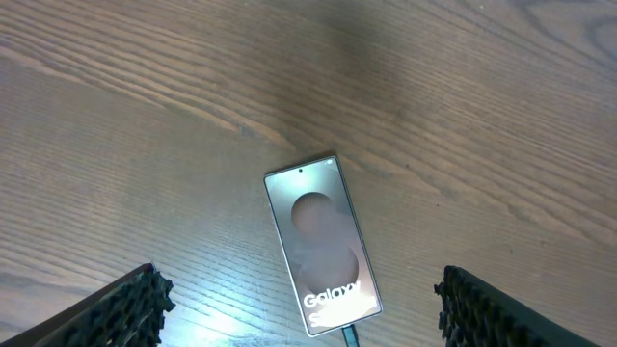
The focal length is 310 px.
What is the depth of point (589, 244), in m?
0.35
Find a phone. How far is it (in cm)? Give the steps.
Pixel: (320, 236)
Edge pixels: (299, 165), (346, 325)
Span in pixels = √((346 - 299)² + (325 - 165)²) = 167 px
True span ≈ 16.3 cm
Distance from the camera = focal length × true span / span in pixels = 310 × 16.3 / 167 = 30.3 cm
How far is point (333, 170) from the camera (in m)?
0.32
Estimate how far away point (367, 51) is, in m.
0.35
